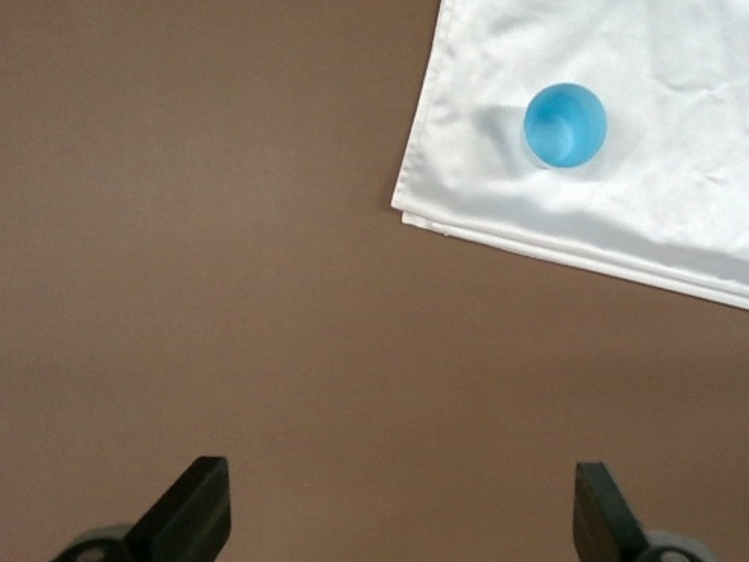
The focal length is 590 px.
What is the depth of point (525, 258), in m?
0.609
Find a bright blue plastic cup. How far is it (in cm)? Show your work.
Position in the image: (565, 121)
Edge pixels: (524, 125), (606, 125)
Size in the image = 606 - 524 = 82 px
True size ≈ 7.5 cm
Distance = focal length · true size / size in the image = 590 · 7.5 / 82 = 54.0 cm
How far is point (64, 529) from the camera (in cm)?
62.1
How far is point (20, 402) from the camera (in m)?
0.613
